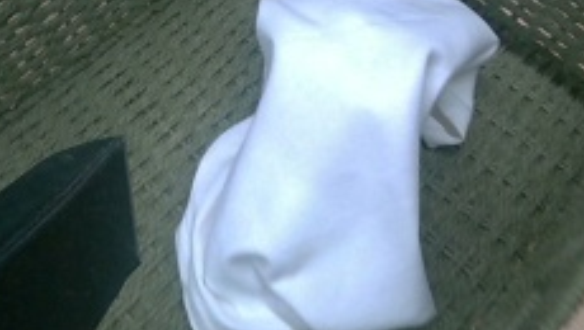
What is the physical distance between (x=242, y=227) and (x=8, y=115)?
6.29 inches

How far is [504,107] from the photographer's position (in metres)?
0.300

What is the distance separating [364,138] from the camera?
0.216 m

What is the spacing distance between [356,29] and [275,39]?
35 millimetres

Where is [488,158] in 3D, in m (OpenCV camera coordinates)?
(0.106, -0.003, 0.290)

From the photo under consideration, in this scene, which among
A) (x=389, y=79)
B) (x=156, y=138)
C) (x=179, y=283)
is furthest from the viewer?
(x=156, y=138)

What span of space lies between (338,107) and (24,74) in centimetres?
17.3

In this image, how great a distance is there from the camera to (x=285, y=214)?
219mm

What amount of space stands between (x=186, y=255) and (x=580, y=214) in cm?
17.3

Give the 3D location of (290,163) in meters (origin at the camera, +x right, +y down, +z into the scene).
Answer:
(0.000, -0.001, 0.220)

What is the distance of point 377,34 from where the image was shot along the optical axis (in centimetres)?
23.0

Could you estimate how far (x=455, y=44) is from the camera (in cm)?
23.7

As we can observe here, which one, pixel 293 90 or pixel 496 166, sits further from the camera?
pixel 496 166

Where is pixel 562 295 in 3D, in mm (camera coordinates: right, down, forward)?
(77, 37, 154)

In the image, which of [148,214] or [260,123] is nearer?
[260,123]

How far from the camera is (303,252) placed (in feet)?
0.726

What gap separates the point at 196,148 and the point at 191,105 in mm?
26

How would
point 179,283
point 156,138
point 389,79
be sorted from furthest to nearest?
point 156,138 > point 179,283 > point 389,79

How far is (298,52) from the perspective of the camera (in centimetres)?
23.0

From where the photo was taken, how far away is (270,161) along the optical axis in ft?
0.732

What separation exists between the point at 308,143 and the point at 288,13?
64mm

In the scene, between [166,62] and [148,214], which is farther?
[166,62]

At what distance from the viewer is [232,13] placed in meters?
0.328
